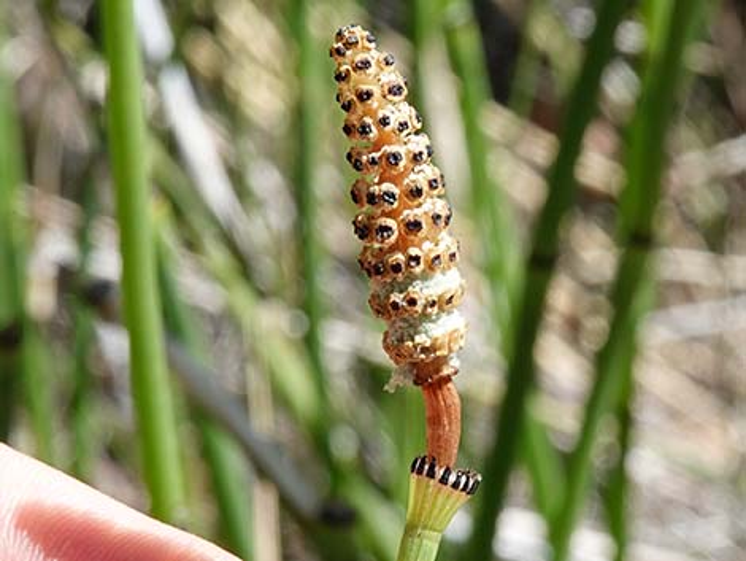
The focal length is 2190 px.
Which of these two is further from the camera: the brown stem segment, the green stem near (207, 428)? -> green stem
